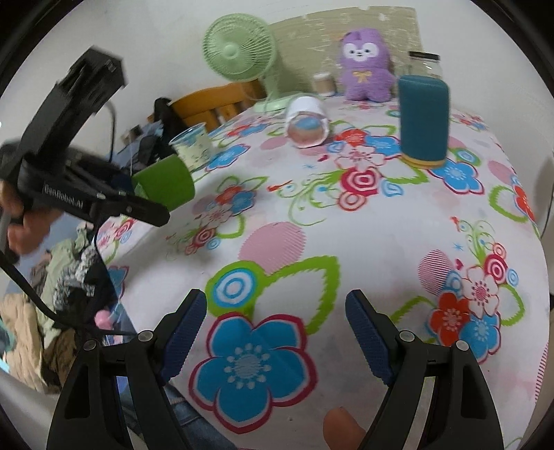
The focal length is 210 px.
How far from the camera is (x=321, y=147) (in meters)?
0.29

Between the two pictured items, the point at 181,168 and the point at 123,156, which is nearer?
the point at 181,168

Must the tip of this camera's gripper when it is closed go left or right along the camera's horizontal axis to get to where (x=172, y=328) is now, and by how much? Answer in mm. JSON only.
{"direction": "left", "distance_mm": 44}

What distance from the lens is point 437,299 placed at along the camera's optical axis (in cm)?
11.0

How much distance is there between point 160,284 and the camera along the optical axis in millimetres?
195

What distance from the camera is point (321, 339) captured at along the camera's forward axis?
0.403ft

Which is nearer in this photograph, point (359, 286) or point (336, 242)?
point (359, 286)

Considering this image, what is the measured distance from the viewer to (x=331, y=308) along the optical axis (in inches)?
5.32

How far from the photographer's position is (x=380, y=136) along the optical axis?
27.4cm

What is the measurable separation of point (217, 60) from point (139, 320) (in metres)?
0.62

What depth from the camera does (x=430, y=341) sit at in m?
0.10

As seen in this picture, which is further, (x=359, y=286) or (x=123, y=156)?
(x=123, y=156)

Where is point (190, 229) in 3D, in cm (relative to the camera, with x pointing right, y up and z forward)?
(-10.2, 0.9, 24.3)

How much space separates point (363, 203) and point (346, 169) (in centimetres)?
6.7

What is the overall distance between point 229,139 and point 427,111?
402 millimetres

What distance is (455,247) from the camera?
128 mm

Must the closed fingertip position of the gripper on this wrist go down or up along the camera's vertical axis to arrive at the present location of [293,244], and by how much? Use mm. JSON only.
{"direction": "up", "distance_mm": 30}

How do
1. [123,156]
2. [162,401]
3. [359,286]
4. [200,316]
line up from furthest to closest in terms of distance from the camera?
[123,156], [359,286], [200,316], [162,401]

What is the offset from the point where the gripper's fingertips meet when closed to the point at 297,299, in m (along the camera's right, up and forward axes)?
(0.015, -0.008, 0.018)

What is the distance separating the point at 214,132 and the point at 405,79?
20.29 inches

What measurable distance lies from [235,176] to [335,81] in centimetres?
49.0

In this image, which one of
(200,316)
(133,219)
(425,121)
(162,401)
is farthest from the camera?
(133,219)

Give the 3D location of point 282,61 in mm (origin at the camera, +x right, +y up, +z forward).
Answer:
(21, 575, 524)

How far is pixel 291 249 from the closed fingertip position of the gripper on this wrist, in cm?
5.8

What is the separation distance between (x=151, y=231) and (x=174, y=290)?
13.4cm

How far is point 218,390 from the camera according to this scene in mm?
113

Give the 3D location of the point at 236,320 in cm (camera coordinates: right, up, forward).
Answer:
(-2.9, -6.2, 14.9)
